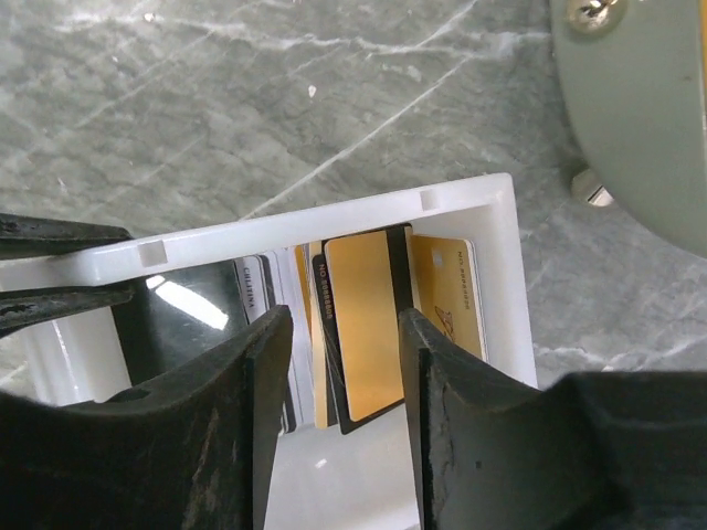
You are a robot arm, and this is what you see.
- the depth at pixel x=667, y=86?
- 16.3 centimeters
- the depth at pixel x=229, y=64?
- 20.4 centimeters
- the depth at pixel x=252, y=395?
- 9.6 centimeters
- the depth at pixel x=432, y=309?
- 21.1 centimeters
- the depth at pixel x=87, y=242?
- 12.6 centimeters
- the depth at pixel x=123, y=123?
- 19.7 centimeters
